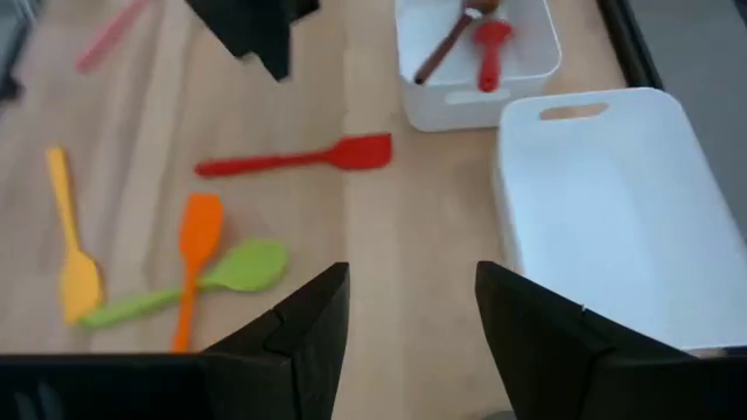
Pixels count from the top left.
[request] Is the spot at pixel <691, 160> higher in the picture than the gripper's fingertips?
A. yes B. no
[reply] A
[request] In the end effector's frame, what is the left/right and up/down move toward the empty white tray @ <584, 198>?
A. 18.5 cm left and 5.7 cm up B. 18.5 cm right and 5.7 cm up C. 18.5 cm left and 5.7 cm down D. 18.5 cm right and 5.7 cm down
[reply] D
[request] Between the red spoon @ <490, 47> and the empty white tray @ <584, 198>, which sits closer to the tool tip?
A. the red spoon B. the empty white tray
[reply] B
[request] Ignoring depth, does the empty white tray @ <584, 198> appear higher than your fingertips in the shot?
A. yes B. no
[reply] A
